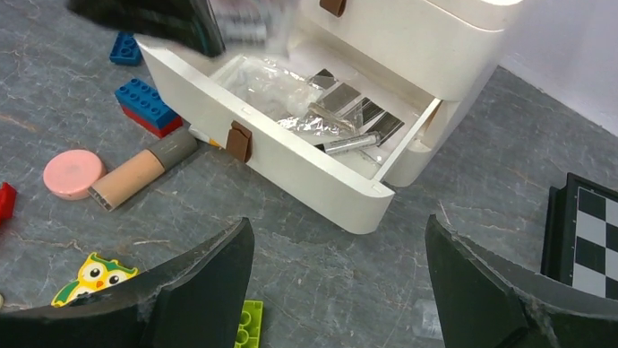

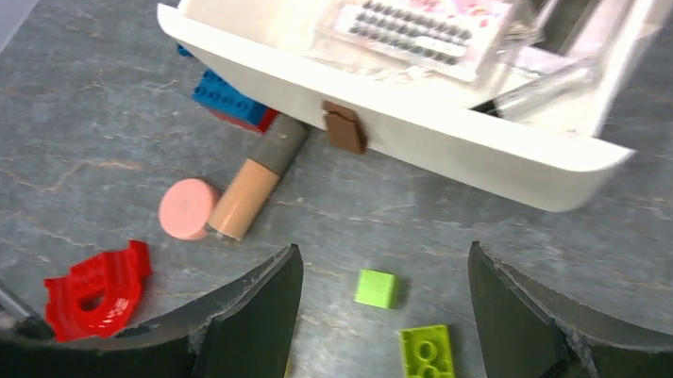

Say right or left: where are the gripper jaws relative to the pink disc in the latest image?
Right

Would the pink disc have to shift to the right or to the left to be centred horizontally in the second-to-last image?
Right

